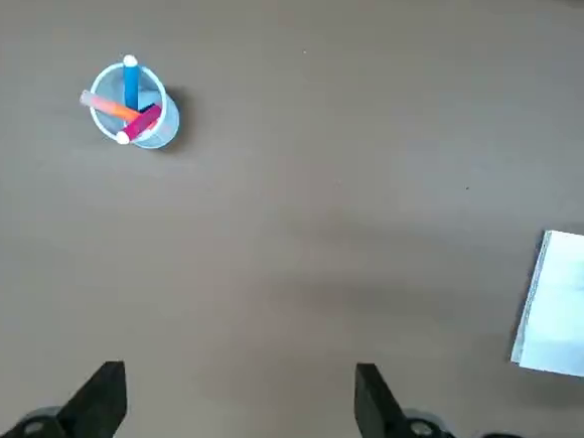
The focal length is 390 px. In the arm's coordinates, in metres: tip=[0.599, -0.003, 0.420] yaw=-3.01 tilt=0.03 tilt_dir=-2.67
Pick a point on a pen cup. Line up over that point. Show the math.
Pen cup: at (134, 107)
Where the gripper would land: (255, 242)
Offset right in the picture ≈ -0.152 m
Offset up in the picture ≈ 0.182 m
Picture right, in the arm's axes = (cos(yaw), sin(yaw)) = (cos(-3.01), sin(-3.01)) = (-0.991, -0.131)
Picture up, in the arm's axes = (-sin(yaw), cos(yaw)) = (0.131, -0.991)
Move = offset right * picture right + offset up * picture up = -0.152 * (-0.991, -0.131) + 0.182 * (0.131, -0.991) = (0.174, -0.160) m
Goal = tip + move = (0.599, -0.003) + (0.174, -0.160) = (0.773, -0.163) m
Length of the move = sqrt(0.174^2 + (-0.160)^2) = 0.236 m
Lined up before moving (within 0.02 m)? 0.236 >= 0.02, so no
